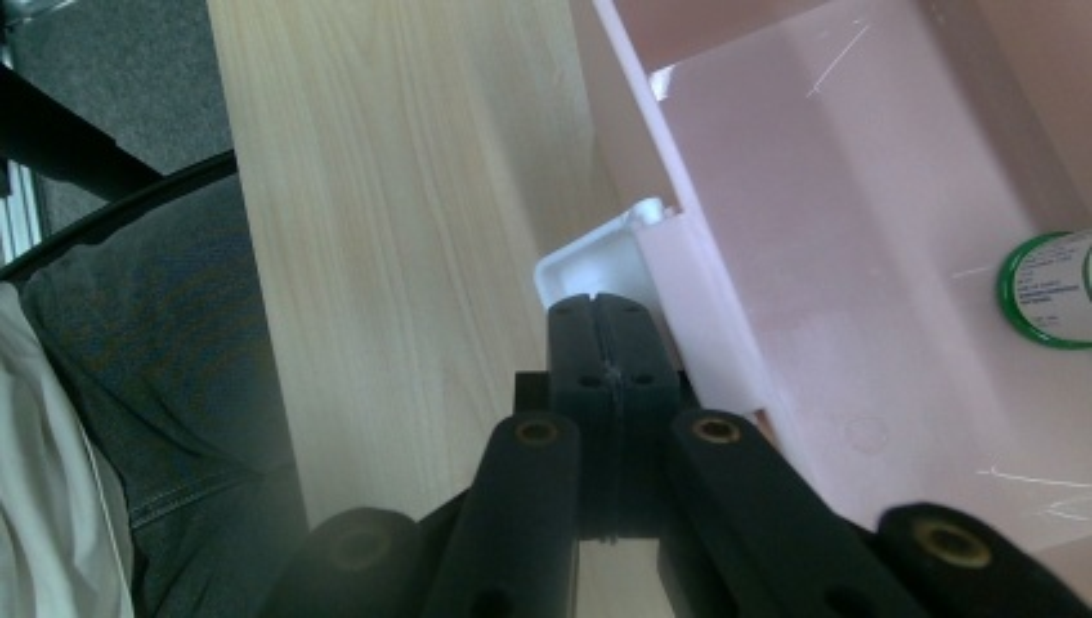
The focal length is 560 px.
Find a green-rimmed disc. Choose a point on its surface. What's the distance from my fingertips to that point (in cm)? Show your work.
Where the fingertips would meet: pixel (589, 340), depth ≈ 11.2 cm
Green-rimmed disc: pixel (1049, 292), depth ≈ 18.0 cm
Ahead = object depth - fingertip depth = 18.0 - 11.2 = 6.8 cm
Right of the fingertips ≈ 15.4 cm
Down from the fingertips ≈ -1.2 cm
Total distance = √(ahead² + right² + down²) = √(6.8² + 15.4² + (-1.2)²) = 16.9 cm
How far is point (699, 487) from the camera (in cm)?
6.3
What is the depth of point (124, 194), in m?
0.478
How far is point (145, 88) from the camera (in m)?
1.055
